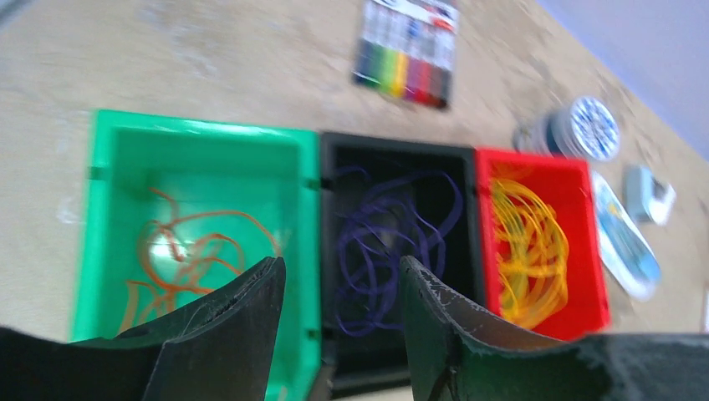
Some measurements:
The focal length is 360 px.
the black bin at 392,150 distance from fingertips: 12cm
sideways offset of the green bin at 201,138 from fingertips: 8cm left
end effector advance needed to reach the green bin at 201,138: 9cm
